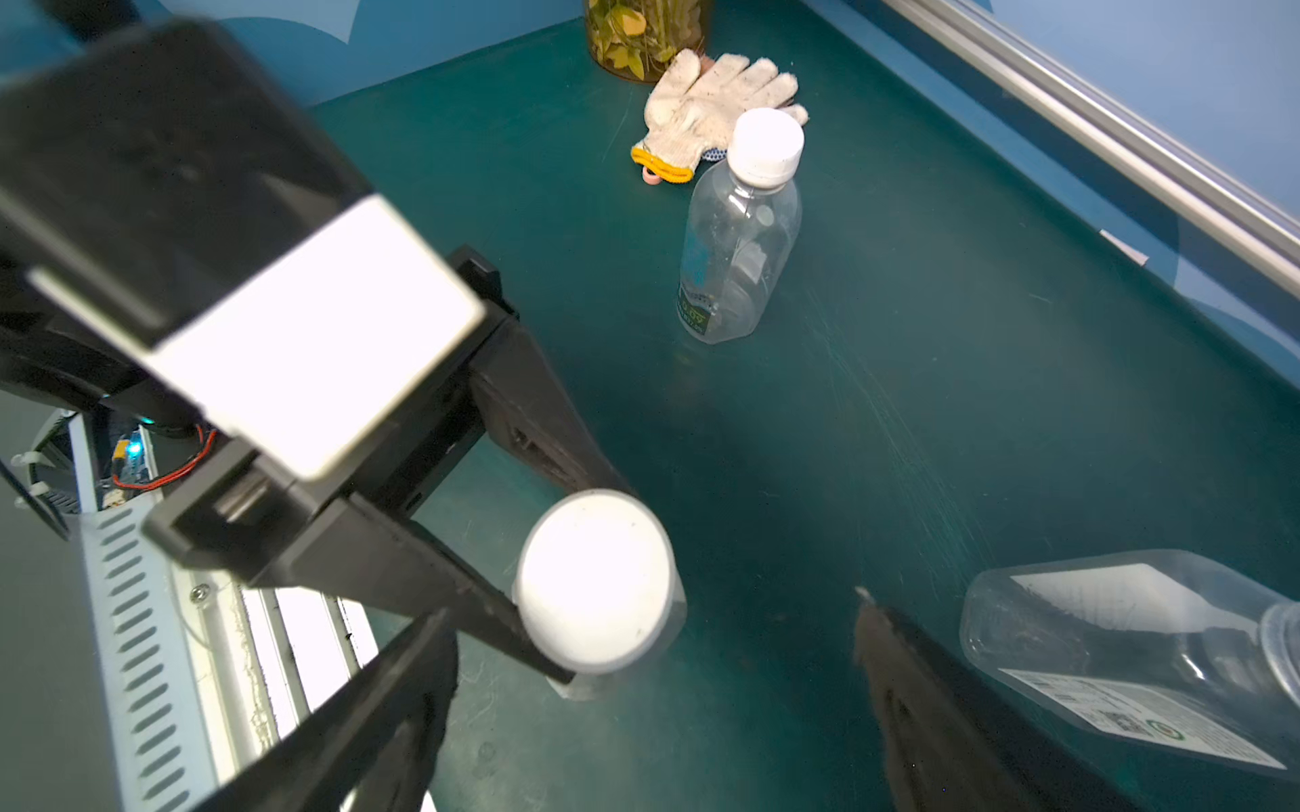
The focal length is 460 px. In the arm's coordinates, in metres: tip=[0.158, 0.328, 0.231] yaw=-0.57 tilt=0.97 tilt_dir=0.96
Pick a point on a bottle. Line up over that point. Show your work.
Bottle: pixel (742, 221)
Where the gripper would land: (648, 642)
Error right in the image ≈ 0.056 m
Error up in the image ≈ 0.208 m
Image right, in the arm's axes = (cos(yaw), sin(yaw)) = (cos(-0.57), sin(-0.57)) = (0.842, -0.540)
Image up, in the arm's axes = (-sin(yaw), cos(yaw)) = (0.540, 0.842)
Move = error right × image right + error up × image up = 0.056 × (0.842, -0.540) + 0.208 × (0.540, 0.842) = (0.159, 0.145) m
Goal = tip + move = (0.158, 0.328) + (0.159, 0.145) = (0.317, 0.473) m
Distance to move = √(0.159² + 0.145²) = 0.215 m
Lined up to begin with (within 0.02 m)? 0.215 ≥ 0.02, so no
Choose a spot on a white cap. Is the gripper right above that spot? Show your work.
White cap: pixel (765, 150)
Where the gripper would land: (648, 642)
Error right in the image ≈ 0.061 m
Error up in the image ≈ 0.220 m
Image right, in the arm's axes = (cos(yaw), sin(yaw)) = (cos(-0.57), sin(-0.57)) = (0.842, -0.540)
Image up, in the arm's axes = (-sin(yaw), cos(yaw)) = (0.540, 0.842)
Move = error right × image right + error up × image up = 0.061 × (0.842, -0.540) + 0.220 × (0.540, 0.842) = (0.170, 0.152) m
Goal = tip + move = (0.158, 0.328) + (0.170, 0.152) = (0.328, 0.480) m
Distance to move = √(0.170² + 0.152²) = 0.228 m
Lined up (within 0.02 m)? 0.228 ≥ 0.02, so no
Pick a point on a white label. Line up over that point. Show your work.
White label: pixel (1135, 712)
Where the gripper would land: (648, 642)
Error right in the image ≈ 0.247 m
Error up in the image ≈ -0.024 m
Image right, in the arm's axes = (cos(yaw), sin(yaw)) = (cos(-0.57), sin(-0.57)) = (0.842, -0.540)
Image up, in the arm's axes = (-sin(yaw), cos(yaw)) = (0.540, 0.842)
Move = error right × image right + error up × image up = 0.247 × (0.842, -0.540) + (-0.024) × (0.540, 0.842) = (0.195, -0.154) m
Goal = tip + move = (0.158, 0.328) + (0.195, -0.154) = (0.353, 0.174) m
Distance to move = √(0.195² + (-0.154)²) = 0.248 m
Lined up to begin with (within 0.02 m)? 0.248 ≥ 0.02, so no
